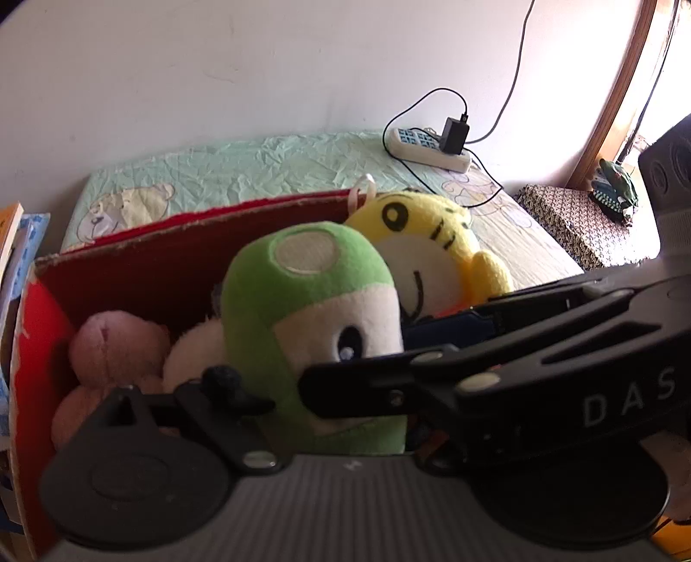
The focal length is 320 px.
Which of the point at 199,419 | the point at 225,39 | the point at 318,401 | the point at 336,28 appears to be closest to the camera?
the point at 199,419

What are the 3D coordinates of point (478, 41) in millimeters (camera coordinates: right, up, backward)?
(289, 586, -554)

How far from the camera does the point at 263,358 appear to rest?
10.3 cm

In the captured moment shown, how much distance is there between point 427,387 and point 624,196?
151.2cm

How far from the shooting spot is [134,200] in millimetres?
369

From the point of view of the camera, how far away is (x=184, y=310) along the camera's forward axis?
21.7 cm

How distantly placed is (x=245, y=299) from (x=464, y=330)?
0.308 ft

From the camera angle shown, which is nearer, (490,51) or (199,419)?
(199,419)

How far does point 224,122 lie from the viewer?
1.603 ft

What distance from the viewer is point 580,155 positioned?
1.10 meters

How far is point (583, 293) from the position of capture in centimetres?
10.3

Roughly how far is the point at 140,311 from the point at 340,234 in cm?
17.3

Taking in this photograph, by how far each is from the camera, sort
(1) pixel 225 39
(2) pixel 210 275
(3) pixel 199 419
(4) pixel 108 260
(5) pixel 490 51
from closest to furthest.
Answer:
(3) pixel 199 419 < (4) pixel 108 260 < (2) pixel 210 275 < (1) pixel 225 39 < (5) pixel 490 51

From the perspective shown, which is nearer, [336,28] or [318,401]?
[318,401]

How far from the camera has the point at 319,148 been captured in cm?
55.1

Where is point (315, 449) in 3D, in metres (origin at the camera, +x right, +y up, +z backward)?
(-0.014, -0.055, -0.100)

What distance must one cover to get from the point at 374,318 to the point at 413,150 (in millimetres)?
542

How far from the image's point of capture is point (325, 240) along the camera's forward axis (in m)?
0.12

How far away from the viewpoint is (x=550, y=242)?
0.50 m

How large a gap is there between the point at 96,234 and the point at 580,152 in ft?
5.38

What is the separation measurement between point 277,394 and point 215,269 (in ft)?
0.45

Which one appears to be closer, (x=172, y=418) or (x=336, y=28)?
(x=172, y=418)

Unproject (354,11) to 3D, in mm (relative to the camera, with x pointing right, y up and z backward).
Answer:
(-4, 502, -422)
